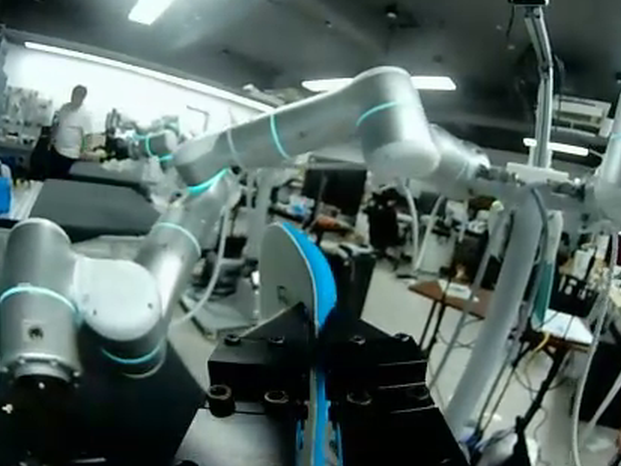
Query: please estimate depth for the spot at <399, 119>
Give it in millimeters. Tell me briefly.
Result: The distance from the camera to the spot at <399, 119> is 465 millimeters.
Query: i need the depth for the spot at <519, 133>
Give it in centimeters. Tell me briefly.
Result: The estimated depth of the spot at <519, 133> from the camera is 376.0 centimeters.
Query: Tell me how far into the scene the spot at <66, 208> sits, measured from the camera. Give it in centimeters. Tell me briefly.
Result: The distance from the camera to the spot at <66, 208> is 120.8 centimeters.
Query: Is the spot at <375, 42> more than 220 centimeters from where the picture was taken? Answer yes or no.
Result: Yes
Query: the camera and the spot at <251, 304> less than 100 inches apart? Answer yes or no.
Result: Yes
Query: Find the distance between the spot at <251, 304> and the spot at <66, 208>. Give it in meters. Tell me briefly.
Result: The distance separating the spot at <251, 304> and the spot at <66, 208> is roughly 1.217 meters.
